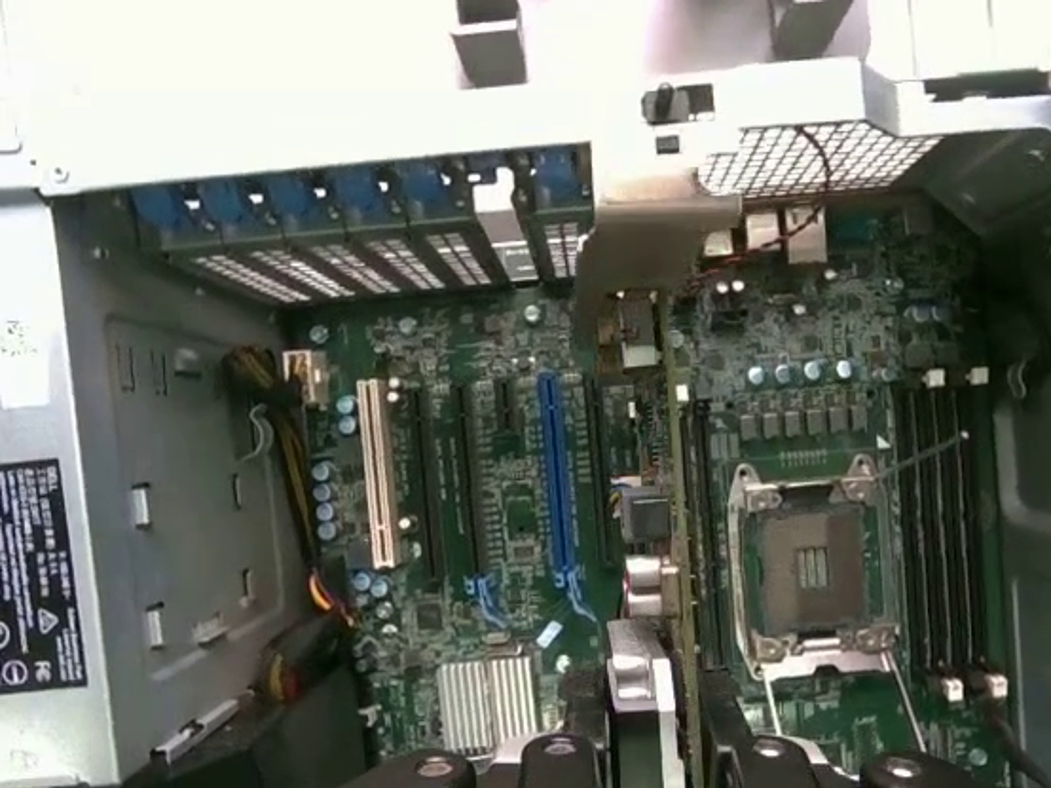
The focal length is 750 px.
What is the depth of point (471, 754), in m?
0.348
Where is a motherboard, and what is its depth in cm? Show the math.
Location: (496, 466)
Endpoints: (343, 565), (993, 488)
Span in pixels = sqrt((993 - 343)^2 + (565 - 488)^2) = 655 px
Physical span: about 30.9 cm
Distance = focal length * physical span / span in pixels = 750 * 30.9 / 655 = 35.4 cm
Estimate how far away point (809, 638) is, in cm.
35.0
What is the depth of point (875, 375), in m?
0.351
